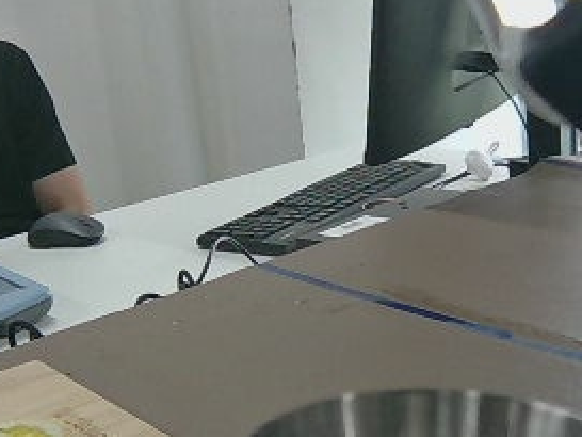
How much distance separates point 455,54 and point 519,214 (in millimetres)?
282

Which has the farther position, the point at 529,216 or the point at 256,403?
the point at 529,216

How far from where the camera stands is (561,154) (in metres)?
1.172

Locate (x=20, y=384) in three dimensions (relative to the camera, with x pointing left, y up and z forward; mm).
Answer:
(160, -99, 594)

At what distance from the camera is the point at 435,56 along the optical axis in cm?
107.6

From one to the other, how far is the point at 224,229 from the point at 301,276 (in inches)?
19.87

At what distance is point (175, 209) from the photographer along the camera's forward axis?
4.890ft

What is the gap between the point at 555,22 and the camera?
12.0cm

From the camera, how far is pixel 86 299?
112.1cm

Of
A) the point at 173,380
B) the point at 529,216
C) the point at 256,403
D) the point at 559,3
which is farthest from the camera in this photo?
the point at 529,216

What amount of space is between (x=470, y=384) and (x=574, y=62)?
0.468 metres

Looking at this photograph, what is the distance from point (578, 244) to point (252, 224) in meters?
0.570

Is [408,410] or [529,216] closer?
[408,410]

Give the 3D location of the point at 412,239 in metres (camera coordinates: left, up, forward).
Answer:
(-0.107, -0.019, 0.865)

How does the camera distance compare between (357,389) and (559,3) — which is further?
(357,389)

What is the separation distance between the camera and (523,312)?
26.39 inches

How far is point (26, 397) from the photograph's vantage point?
0.574 metres

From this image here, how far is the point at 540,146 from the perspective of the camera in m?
1.177

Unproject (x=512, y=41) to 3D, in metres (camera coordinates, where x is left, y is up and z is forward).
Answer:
(-0.028, 0.022, 0.124)

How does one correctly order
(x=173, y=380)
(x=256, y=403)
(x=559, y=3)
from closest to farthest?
1. (x=559, y=3)
2. (x=256, y=403)
3. (x=173, y=380)

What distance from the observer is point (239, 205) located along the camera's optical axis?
58.21 inches

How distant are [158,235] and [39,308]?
0.320 meters

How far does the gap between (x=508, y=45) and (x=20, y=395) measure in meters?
0.505
